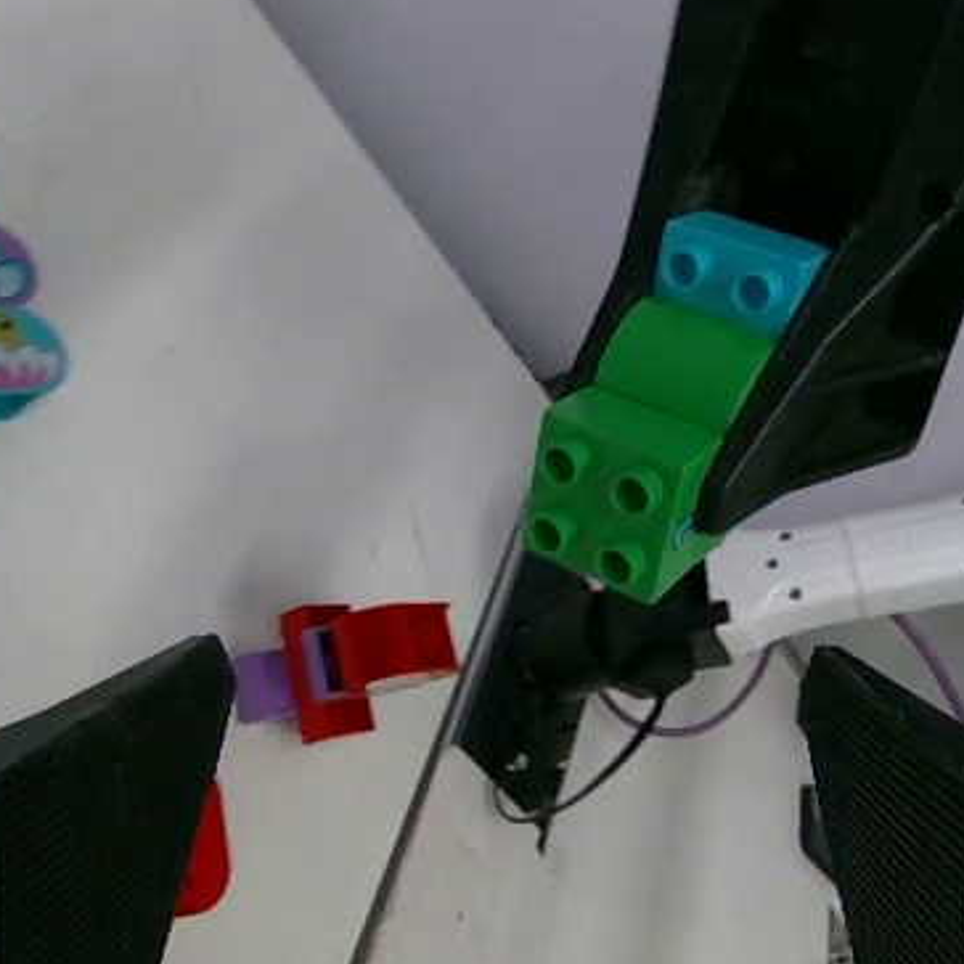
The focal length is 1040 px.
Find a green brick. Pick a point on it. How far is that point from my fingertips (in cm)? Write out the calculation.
Where the fingertips would meet: pixel (511, 659), depth ≈ 14.9 cm
Green brick: pixel (618, 470), depth ≈ 19.4 cm
Ahead = object depth − fingertip depth = 19.4 − 14.9 = 4.5 cm
Right of the fingertips ≈ 1.8 cm
Down from the fingertips ≈ -3.0 cm
Distance = √(ahead² + right² + down²) = √(4.5² + 1.8² + (-3.0)²) = 5.7 cm
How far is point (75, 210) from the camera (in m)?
0.501
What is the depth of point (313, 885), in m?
0.487
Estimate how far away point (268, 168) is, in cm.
63.7
